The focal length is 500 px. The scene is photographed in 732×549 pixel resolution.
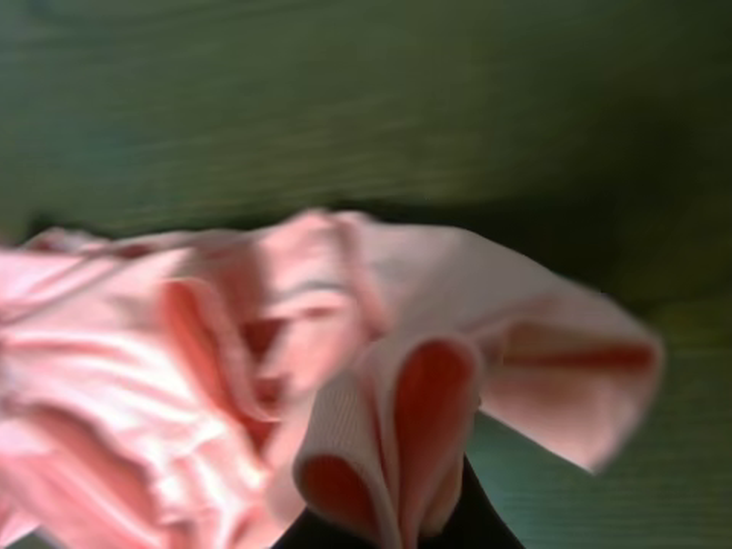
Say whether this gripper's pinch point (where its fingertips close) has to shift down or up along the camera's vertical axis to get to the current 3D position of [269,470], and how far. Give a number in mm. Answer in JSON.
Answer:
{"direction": "down", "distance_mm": 51}

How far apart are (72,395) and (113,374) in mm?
28

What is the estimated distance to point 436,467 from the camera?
2.80 inches

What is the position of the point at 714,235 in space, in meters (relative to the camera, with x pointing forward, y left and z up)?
(0.189, -0.141, 0.016)

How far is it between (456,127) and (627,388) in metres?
0.137

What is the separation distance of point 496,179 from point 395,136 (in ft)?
0.180

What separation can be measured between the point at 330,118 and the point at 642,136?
0.149 metres

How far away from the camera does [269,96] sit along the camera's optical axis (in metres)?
0.271

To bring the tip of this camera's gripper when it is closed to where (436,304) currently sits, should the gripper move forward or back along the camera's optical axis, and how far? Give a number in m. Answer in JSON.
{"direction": "forward", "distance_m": 0.117}

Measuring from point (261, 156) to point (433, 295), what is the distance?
123 millimetres

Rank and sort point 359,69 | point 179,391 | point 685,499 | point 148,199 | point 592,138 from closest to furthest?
point 685,499 → point 592,138 → point 179,391 → point 359,69 → point 148,199

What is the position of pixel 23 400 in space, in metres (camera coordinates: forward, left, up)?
(0.259, 0.171, -0.063)

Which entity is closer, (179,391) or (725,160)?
(725,160)

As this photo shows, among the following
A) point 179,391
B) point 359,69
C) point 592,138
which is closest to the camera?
point 592,138

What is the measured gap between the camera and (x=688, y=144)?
0.647 feet

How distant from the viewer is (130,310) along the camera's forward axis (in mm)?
241

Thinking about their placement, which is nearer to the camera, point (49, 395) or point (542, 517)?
point (542, 517)

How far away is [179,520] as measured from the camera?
23.6cm

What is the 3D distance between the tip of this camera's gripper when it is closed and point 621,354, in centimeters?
13.5

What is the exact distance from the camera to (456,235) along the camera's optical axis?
220mm

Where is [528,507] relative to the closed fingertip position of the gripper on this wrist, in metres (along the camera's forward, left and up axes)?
(0.105, -0.061, -0.062)

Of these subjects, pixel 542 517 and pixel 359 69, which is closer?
pixel 542 517

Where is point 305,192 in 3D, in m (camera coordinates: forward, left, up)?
(0.256, 0.030, 0.042)

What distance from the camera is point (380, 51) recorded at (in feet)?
0.828

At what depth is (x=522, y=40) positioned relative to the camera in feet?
0.747

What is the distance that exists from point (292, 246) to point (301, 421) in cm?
8.0

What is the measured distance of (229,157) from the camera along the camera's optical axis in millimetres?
275
